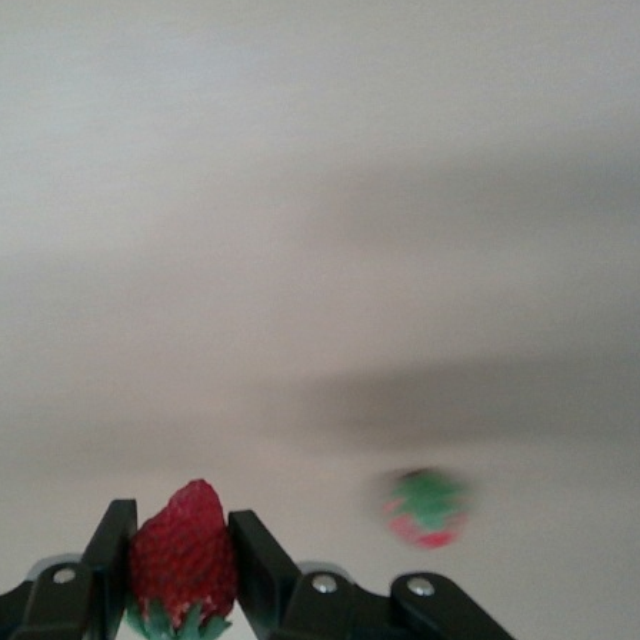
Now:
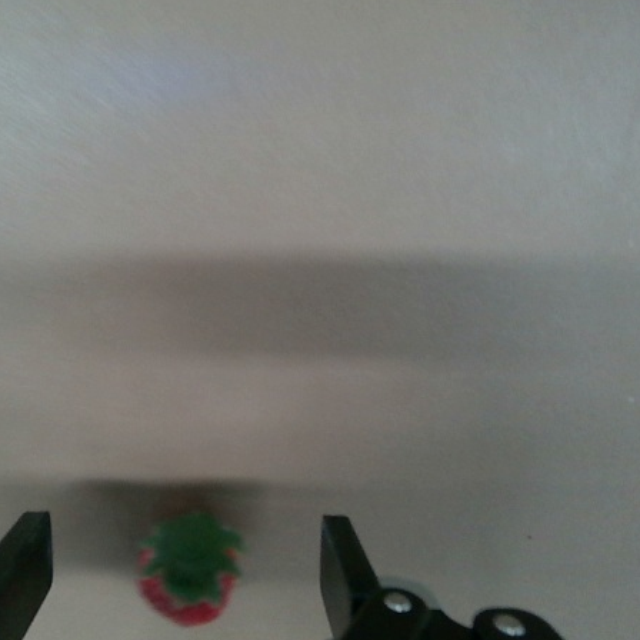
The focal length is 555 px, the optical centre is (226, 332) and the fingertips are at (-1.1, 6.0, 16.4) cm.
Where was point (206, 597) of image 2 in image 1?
[442, 527]
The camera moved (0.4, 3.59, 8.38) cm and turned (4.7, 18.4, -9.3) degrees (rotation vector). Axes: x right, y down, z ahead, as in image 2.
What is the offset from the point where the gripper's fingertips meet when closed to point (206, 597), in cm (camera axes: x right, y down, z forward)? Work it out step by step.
In image 1: (442, 527)
Lens distortion: small, but the parallax is too slight for a reliable depth
Depth: about 16.1 cm
Right of the camera = (x - centre x) * depth / focal length = (206 - 226) * 16.1 / 555 = -0.6 cm
Down from the camera = (y - centre y) * depth / focal length = (597 - 332) * 16.1 / 555 = 7.7 cm
Offset = (right, down, depth) - fingertips = (-0.6, 7.7, 16.1) - (-1.1, 6.0, 16.4) = (0.5, 1.7, -0.3) cm
Would the fingertips close on that exact spot? maybe
